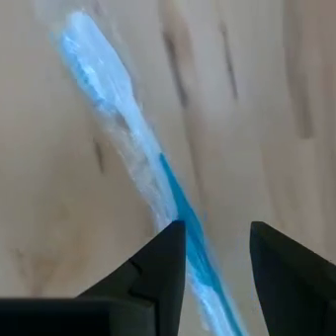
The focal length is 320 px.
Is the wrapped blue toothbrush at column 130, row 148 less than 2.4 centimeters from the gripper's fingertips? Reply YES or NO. NO
